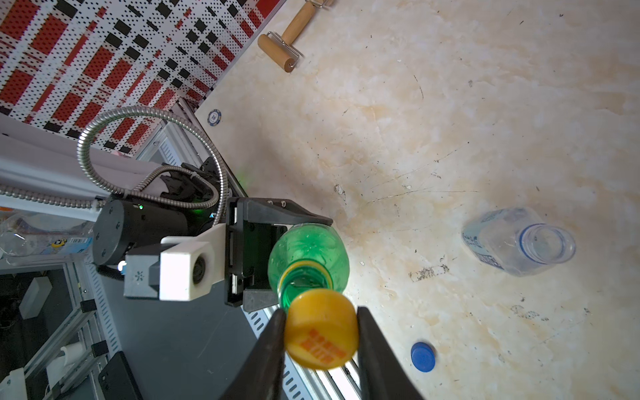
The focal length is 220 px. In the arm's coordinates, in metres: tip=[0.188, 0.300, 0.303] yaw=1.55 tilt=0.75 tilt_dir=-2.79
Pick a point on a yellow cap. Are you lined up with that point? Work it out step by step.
Yellow cap: at (322, 328)
Where the gripper would land if lowered vertically: (323, 324)
Gap right in the picture ≈ 0.005 m
Gap up in the picture ≈ 0.003 m
Picture right, in the arm's axes = (cos(yaw), sin(yaw)) = (cos(1.55), sin(1.55)) = (0.021, 1.000)
Picture up, in the arm's axes = (-sin(yaw), cos(yaw)) = (-1.000, 0.021)
Move = gap right × picture right + gap up × picture up = 0.005 × (0.021, 1.000) + 0.003 × (-1.000, 0.021) = (-0.003, 0.005) m
Target = tip + move = (0.188, 0.300) + (-0.003, 0.005) = (0.185, 0.305) m
Distance to move = √((-0.003)² + 0.005²) = 0.006 m
Lined up (within 0.02 m)? 0.006 < 0.02, so yes
